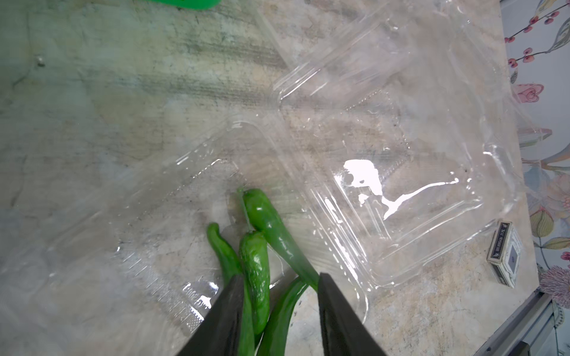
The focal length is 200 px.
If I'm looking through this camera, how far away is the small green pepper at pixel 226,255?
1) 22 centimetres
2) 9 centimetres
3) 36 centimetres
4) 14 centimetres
4
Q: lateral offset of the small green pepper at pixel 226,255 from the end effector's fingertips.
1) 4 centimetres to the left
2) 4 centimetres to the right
1
